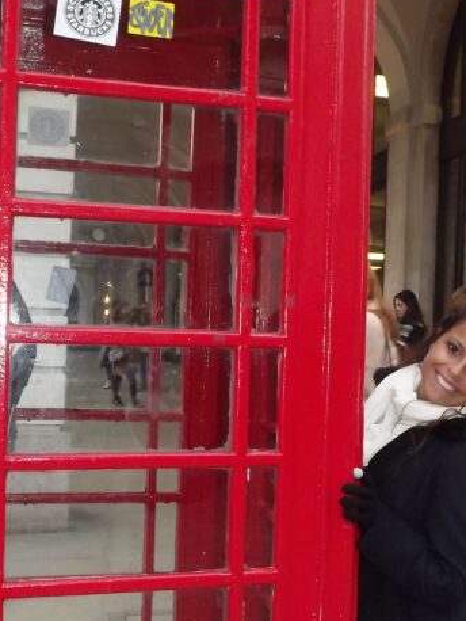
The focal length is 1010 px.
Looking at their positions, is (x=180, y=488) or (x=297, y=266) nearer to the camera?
(x=297, y=266)

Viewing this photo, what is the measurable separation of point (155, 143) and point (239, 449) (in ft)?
2.46

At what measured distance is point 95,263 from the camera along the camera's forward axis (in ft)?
7.04

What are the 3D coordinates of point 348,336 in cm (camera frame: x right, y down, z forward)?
(24, 5, 208)

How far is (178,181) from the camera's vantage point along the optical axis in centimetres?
237

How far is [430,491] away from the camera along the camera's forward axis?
2258 millimetres

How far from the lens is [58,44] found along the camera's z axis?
2043 mm

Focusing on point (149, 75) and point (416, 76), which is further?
point (416, 76)

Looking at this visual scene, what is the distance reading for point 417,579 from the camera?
2.16 meters

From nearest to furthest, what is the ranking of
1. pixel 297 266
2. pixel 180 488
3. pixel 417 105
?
pixel 297 266 < pixel 180 488 < pixel 417 105

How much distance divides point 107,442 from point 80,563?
0.26 m

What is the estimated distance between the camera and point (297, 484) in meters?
2.06

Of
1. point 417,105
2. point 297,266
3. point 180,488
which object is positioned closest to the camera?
point 297,266

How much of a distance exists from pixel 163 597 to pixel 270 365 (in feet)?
2.29

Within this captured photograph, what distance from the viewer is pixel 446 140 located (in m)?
13.1

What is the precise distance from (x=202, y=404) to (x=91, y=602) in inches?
20.1

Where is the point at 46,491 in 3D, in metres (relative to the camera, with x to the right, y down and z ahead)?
(-0.38, 0.38, 2.14)

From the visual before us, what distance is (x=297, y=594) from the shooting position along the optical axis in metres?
2.08

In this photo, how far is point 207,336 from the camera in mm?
2038

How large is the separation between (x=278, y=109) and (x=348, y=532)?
0.88 m

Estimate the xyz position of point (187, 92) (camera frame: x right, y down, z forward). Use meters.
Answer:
(-0.09, -0.42, 1.98)

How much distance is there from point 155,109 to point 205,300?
456 millimetres
